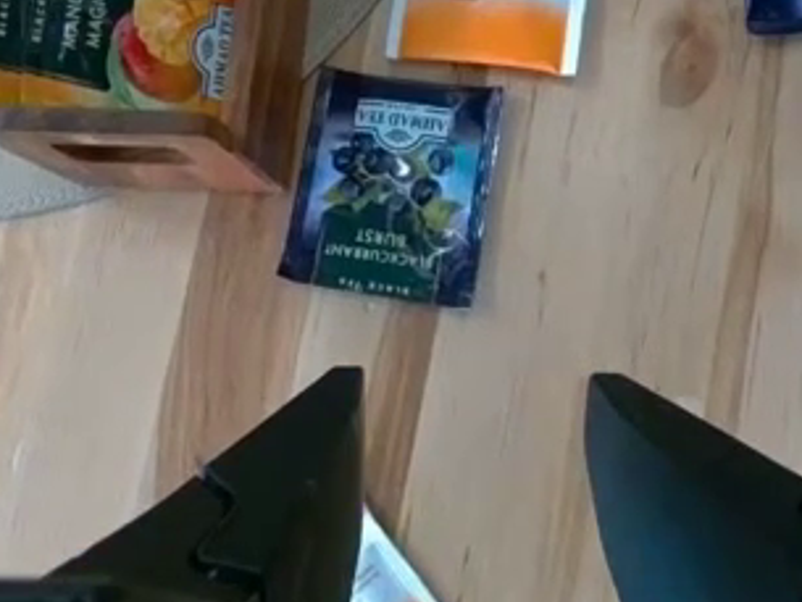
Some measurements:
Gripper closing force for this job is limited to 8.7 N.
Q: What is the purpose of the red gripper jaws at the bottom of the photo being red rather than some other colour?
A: The jaws are black, not red.
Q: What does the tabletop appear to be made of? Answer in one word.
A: Wood
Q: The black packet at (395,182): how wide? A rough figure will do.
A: Looks like 0.06 m.
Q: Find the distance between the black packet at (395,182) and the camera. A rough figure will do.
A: That's 0.29 m.
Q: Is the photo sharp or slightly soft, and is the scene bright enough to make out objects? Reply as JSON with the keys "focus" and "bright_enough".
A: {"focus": "slightly soft", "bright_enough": true}
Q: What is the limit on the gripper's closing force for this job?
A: 8.7 N
